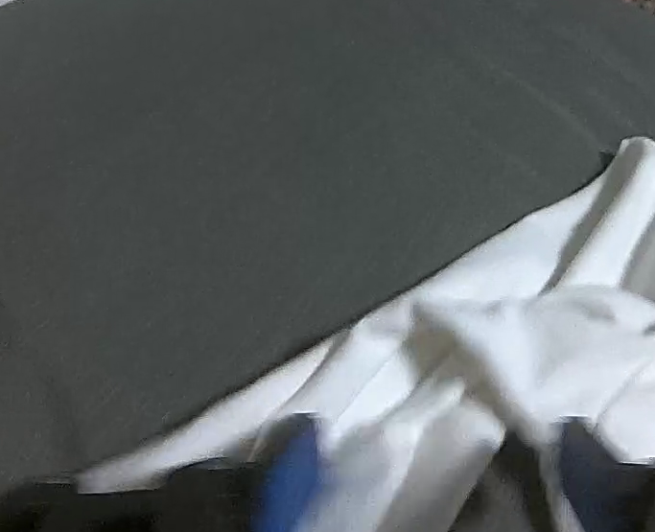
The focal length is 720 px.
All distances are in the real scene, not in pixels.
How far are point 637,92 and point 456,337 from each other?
0.882 ft

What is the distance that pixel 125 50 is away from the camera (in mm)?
295

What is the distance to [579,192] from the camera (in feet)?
0.970

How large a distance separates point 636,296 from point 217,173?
0.154 meters

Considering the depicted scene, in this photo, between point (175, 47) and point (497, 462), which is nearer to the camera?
point (497, 462)

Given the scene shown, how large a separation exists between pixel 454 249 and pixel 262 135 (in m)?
0.084

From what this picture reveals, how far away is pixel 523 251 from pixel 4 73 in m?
0.214

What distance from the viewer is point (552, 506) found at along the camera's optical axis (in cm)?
17.8

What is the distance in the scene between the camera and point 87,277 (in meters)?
0.203

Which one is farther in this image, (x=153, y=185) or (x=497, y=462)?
(x=153, y=185)

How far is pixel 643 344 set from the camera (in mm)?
219

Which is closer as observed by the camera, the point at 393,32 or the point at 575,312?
the point at 575,312

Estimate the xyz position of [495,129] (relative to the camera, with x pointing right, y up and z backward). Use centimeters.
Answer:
(7.4, 6.1, -31.6)

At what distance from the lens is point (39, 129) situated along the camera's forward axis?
24.5 centimetres

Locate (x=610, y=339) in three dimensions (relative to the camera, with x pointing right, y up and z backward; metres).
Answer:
(0.089, -0.024, -0.218)

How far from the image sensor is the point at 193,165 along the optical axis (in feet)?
0.818

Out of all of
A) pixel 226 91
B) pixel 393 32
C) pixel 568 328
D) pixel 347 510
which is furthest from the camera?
pixel 393 32

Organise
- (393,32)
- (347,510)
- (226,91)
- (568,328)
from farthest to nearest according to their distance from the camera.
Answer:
(393,32)
(226,91)
(568,328)
(347,510)

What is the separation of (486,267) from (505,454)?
0.244 feet

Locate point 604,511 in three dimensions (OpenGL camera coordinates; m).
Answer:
(0.044, -0.040, -0.107)

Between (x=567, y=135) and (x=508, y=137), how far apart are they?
0.120 feet

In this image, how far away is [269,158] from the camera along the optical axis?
262 millimetres

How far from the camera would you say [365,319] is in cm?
20.9
